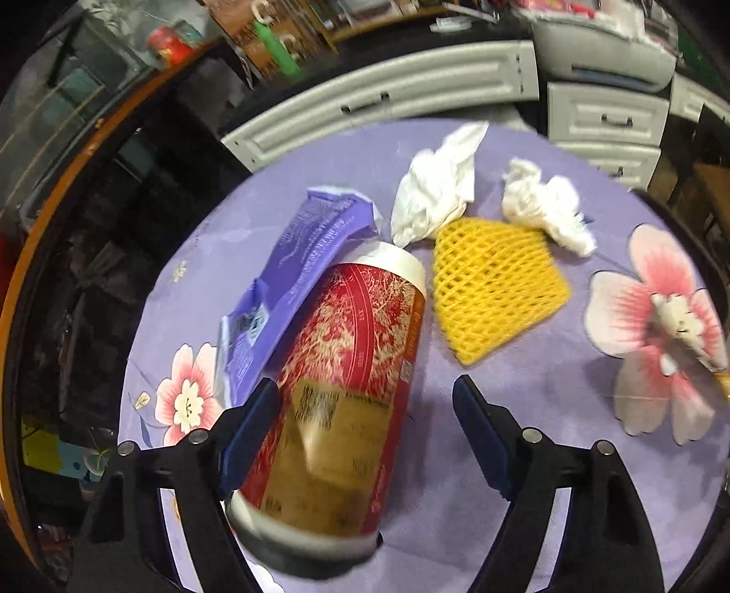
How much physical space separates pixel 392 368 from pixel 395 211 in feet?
0.41

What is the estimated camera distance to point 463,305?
151 millimetres

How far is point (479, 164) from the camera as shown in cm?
21.3

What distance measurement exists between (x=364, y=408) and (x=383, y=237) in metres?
0.14

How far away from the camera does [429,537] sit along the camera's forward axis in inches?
4.87

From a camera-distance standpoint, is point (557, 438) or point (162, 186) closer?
point (557, 438)

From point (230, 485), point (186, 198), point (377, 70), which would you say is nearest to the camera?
point (230, 485)

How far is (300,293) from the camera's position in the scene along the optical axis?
0.403 feet

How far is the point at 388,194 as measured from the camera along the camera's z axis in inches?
9.39

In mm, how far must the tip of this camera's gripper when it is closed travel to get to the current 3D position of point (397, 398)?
18

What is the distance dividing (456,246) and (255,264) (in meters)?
0.20

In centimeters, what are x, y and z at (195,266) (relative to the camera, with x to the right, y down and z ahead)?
(-23.8, -5.7, 33.5)

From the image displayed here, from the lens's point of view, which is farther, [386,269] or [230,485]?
[386,269]

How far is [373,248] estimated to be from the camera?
5.78 inches

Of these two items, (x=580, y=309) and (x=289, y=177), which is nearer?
(x=580, y=309)

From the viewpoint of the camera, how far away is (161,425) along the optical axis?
25.3 cm

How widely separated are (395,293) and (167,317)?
0.35m

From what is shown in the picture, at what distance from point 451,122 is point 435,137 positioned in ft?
0.12

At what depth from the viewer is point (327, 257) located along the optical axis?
0.416 feet

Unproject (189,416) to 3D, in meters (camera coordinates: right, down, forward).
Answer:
(-0.188, 0.116, 0.238)

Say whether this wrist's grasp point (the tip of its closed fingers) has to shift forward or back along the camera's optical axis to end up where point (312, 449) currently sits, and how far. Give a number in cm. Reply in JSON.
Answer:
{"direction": "back", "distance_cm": 2.8}

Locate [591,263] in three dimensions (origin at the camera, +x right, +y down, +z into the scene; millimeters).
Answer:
(156, -30, 146)

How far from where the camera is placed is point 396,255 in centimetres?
15.0

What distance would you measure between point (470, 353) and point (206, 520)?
14.1 centimetres

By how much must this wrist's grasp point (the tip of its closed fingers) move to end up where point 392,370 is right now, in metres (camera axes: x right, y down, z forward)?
(0.012, -0.006, -0.004)

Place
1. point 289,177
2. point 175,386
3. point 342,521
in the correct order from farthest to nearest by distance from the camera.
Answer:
point 289,177 > point 175,386 > point 342,521

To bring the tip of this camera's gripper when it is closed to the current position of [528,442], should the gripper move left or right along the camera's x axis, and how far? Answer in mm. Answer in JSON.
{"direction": "right", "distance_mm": 46}
